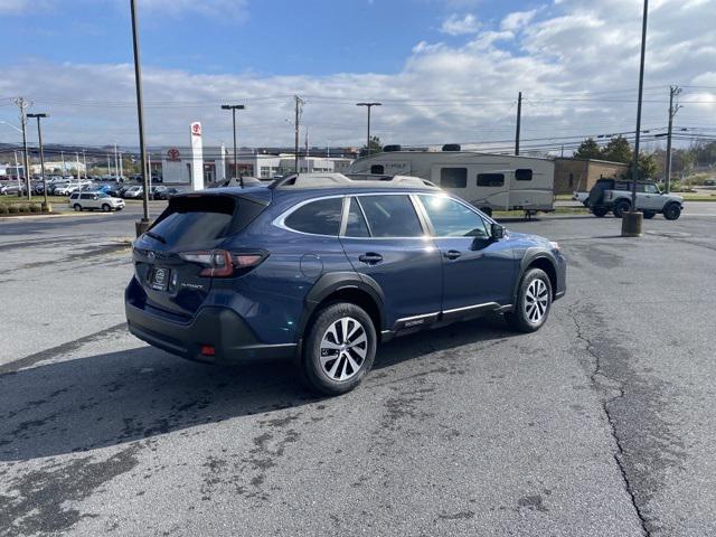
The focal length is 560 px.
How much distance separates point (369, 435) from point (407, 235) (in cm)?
189

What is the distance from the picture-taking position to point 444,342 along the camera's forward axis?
6.01m

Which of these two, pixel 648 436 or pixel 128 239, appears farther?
pixel 128 239

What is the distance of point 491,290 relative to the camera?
5750 millimetres

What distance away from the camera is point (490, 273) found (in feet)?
18.7

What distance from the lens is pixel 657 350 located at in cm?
571

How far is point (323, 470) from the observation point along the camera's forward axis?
3379 mm

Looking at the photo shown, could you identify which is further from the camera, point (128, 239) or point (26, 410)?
point (128, 239)

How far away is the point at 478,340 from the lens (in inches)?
240

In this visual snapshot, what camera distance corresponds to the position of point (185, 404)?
4.40m

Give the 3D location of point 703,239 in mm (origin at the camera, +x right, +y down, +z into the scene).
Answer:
(10756, -889, 17578)

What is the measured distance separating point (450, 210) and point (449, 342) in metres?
1.44

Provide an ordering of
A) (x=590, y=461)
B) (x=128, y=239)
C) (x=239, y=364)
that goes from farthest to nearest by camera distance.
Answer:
(x=128, y=239) > (x=239, y=364) > (x=590, y=461)

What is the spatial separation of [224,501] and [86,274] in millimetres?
9113

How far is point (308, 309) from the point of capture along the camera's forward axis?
13.8 ft

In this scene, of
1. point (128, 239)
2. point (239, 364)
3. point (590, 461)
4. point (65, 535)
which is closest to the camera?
point (65, 535)

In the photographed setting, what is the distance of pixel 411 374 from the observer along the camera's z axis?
16.6 ft

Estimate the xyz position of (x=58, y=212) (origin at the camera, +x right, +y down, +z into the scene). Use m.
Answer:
(-20.93, -3.95, 39.44)

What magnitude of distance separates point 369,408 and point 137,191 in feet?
209

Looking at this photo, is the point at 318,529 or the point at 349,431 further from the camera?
the point at 349,431

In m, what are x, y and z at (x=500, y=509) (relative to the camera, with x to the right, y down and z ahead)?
(0.75, 1.26, 2.95)

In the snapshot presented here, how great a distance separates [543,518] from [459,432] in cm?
103

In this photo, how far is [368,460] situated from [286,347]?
1077 mm
